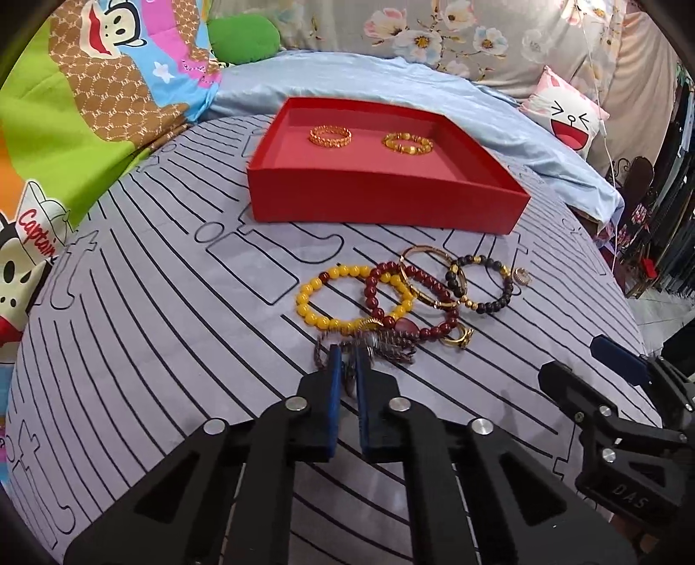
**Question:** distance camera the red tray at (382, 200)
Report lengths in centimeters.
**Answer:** 19.5 centimeters

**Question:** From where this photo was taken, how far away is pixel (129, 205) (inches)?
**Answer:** 8.1 inches

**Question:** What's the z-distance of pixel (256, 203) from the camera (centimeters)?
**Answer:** 18.8 centimeters

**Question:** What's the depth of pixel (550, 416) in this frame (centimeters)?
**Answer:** 12.6 centimeters

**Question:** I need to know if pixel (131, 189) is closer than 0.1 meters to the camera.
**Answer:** nope

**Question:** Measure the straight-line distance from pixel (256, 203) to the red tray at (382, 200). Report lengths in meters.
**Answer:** 0.096 meters

